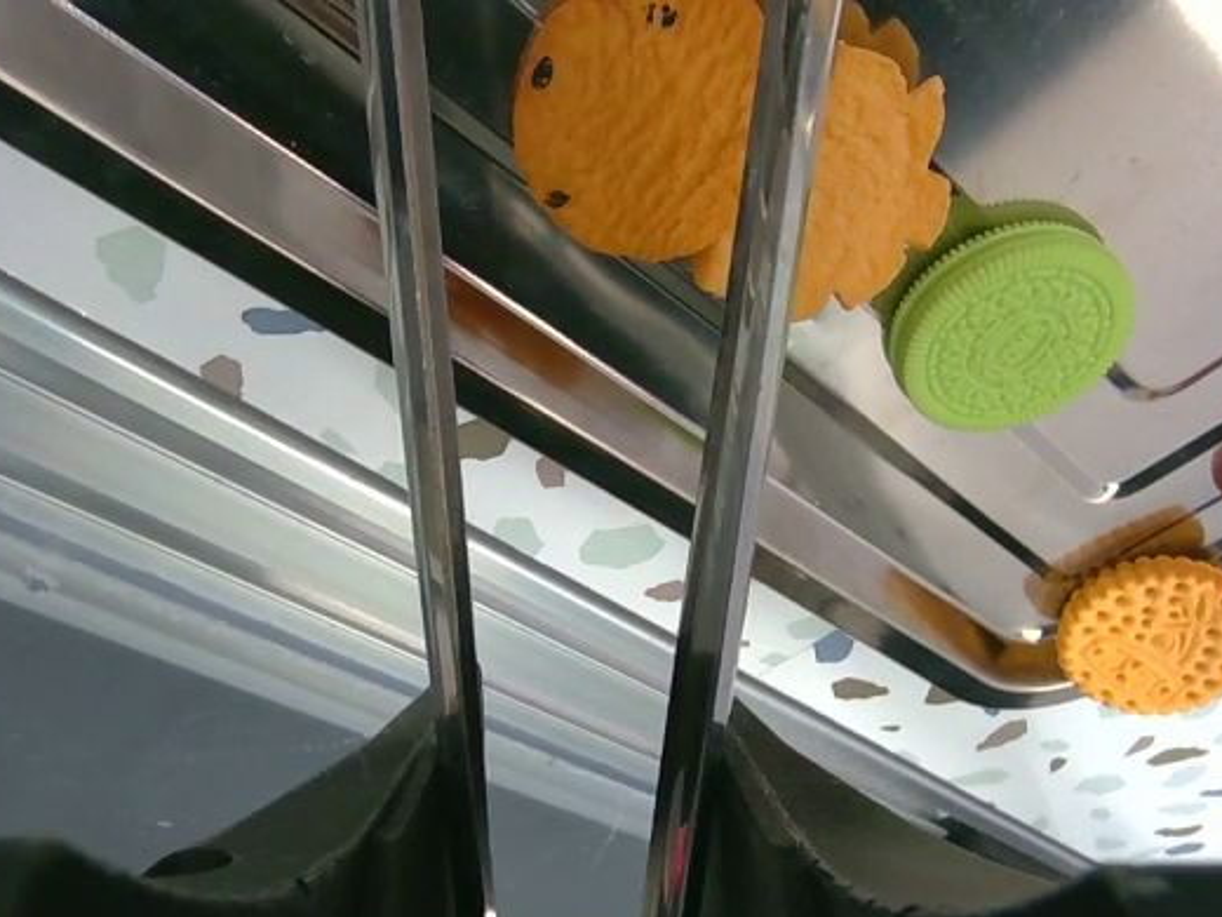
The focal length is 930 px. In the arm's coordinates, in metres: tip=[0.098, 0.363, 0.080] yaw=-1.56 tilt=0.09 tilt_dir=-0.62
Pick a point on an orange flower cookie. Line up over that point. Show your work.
Orange flower cookie: pixel (1159, 636)
Where the gripper would land: (567, 448)
Offset right in the picture ≈ 0.156 m
Offset up in the picture ≈ -0.067 m
Picture right, in the arm's axes = (cos(yaw), sin(yaw)) = (cos(-1.56), sin(-1.56)) = (0.011, -1.000)
Picture up, in the arm's axes = (-sin(yaw), cos(yaw)) = (1.000, 0.011)
Move = offset right × picture right + offset up × picture up = 0.156 × (0.011, -1.000) + (-0.067) × (1.000, 0.011) = (-0.065, -0.157) m
Target = tip + move = (0.098, 0.363) + (-0.065, -0.157) = (0.033, 0.206) m
Distance to move = √((-0.065)² + (-0.157)²) = 0.170 m
Already lined up (within 0.02 m)? 0.170 ≥ 0.02, so no
